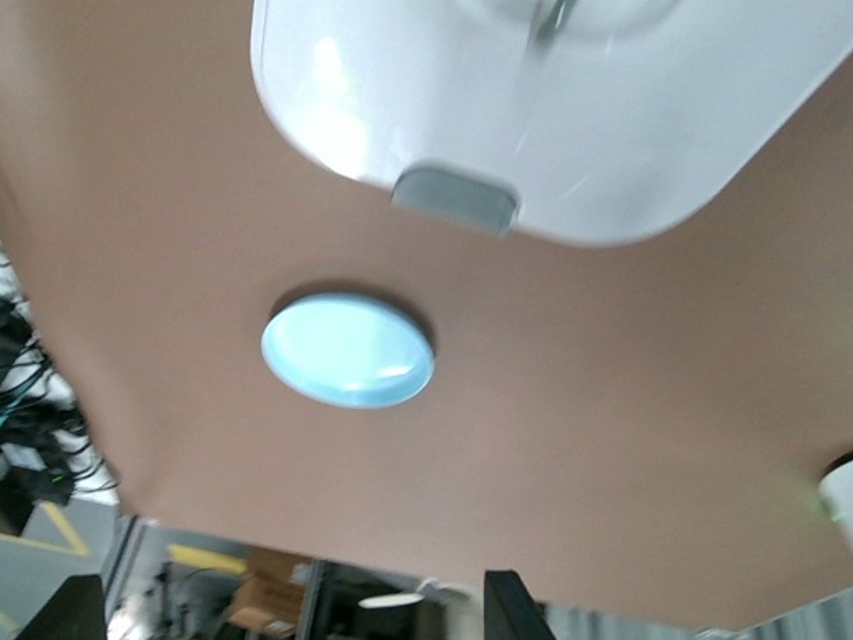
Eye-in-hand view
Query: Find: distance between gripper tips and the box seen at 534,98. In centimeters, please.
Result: roughly 23.4 cm
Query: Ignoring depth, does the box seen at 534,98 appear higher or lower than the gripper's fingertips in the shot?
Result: higher
